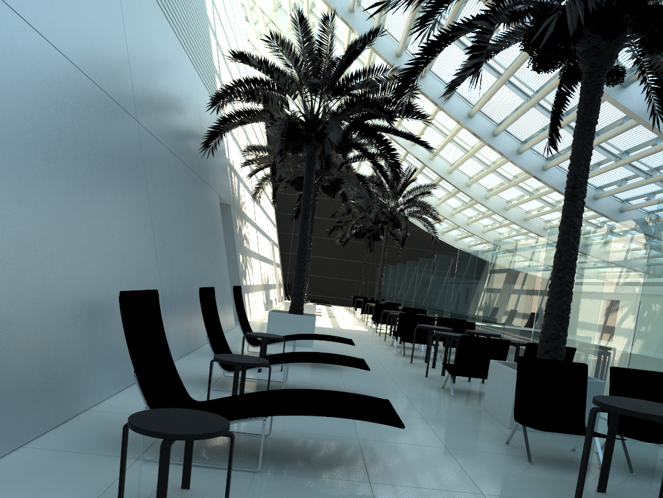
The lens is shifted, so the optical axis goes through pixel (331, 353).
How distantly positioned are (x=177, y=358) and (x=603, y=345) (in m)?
6.05

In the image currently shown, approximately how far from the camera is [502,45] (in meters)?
7.53

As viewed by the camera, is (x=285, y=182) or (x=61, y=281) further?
(x=285, y=182)

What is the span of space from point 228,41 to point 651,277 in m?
18.1

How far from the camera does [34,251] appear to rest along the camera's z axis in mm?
4397

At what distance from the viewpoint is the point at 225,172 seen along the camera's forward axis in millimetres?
15422

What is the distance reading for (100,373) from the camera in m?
5.43

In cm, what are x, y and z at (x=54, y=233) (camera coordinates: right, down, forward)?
(-234, -102, 477)

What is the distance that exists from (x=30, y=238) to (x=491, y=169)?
62.0 ft

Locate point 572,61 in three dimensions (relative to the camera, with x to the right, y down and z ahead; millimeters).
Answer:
(3038, -3676, 7111)

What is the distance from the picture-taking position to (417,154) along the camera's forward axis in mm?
23546

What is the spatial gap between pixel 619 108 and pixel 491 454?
33.5 ft

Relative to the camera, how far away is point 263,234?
25243 mm

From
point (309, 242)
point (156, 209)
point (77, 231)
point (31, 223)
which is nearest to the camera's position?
point (31, 223)

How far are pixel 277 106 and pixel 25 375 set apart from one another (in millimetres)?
8827

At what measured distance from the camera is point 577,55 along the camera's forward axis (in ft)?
21.3

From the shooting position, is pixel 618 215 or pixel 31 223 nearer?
pixel 31 223

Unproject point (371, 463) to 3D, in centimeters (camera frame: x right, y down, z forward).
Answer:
(32, 86, 447)

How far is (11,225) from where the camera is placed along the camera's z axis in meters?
4.10

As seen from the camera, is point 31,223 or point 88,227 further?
point 88,227

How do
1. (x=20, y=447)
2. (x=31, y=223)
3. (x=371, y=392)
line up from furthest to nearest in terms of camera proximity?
(x=371, y=392) → (x=31, y=223) → (x=20, y=447)

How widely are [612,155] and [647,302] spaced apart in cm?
1076

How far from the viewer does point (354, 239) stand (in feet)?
119
